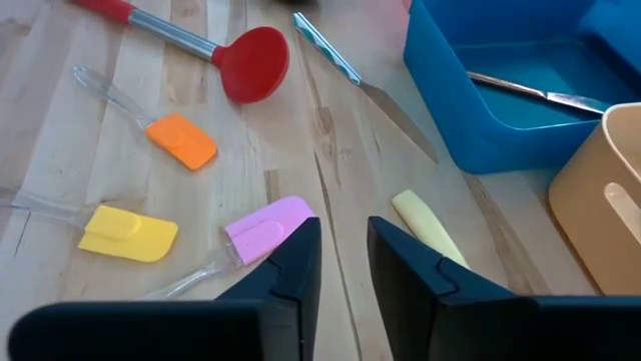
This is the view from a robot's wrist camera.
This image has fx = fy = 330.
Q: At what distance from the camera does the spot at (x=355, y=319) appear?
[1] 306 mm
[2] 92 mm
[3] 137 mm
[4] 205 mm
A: 4
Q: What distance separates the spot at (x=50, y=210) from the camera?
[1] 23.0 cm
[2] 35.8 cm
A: 1
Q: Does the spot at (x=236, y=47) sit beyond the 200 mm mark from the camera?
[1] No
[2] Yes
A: 2
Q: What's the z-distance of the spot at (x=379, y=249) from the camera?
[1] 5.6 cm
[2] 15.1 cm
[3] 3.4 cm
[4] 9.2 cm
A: 4
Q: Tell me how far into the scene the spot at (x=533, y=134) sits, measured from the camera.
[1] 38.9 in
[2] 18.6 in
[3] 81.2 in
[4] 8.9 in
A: 4
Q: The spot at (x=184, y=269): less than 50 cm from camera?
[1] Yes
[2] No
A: 1
